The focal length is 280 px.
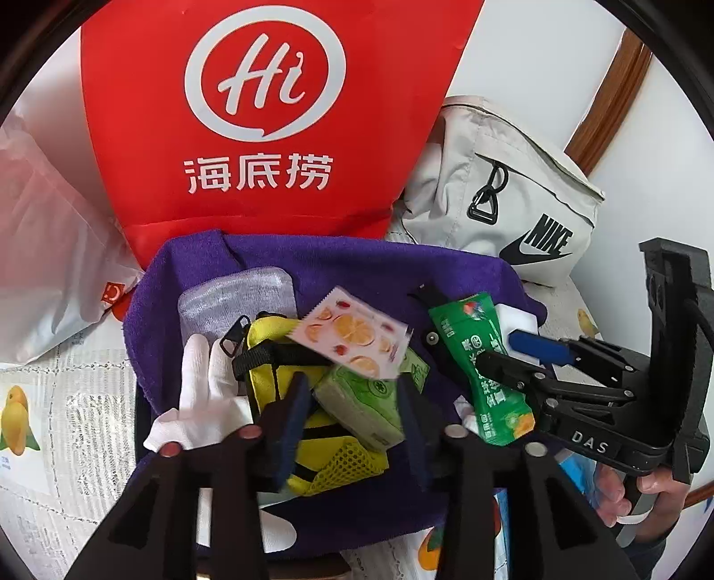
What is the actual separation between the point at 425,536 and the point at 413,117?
28.7cm

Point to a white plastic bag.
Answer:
(41, 222)

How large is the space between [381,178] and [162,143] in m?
0.151

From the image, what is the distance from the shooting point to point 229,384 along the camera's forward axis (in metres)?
0.140

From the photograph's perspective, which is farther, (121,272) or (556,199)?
(556,199)

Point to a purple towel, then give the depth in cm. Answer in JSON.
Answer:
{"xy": [366, 267], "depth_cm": 23.4}

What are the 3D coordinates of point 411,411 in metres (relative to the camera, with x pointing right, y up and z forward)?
(0.021, -0.036, 0.092)

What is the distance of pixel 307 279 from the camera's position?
219 mm

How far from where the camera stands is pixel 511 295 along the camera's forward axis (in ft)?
0.838

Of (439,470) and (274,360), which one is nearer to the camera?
(439,470)

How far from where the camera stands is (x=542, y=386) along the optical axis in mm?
122

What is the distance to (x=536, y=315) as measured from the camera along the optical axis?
23.4cm

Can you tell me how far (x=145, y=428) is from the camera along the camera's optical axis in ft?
0.357

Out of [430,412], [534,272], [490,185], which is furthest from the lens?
[534,272]

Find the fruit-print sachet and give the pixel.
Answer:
[351,340]

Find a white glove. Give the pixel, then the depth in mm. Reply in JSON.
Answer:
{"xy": [205, 393], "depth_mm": 128}

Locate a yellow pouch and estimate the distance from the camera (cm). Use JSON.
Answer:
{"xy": [286, 356], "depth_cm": 14.2}

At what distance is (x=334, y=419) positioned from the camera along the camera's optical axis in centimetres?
13.2

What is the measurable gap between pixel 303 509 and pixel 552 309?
0.386 meters

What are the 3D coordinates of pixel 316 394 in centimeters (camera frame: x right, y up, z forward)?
(-1.8, -4.2, 13.3)

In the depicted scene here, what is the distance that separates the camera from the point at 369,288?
0.236 meters

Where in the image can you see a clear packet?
(236, 298)

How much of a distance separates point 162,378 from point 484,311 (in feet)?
0.795
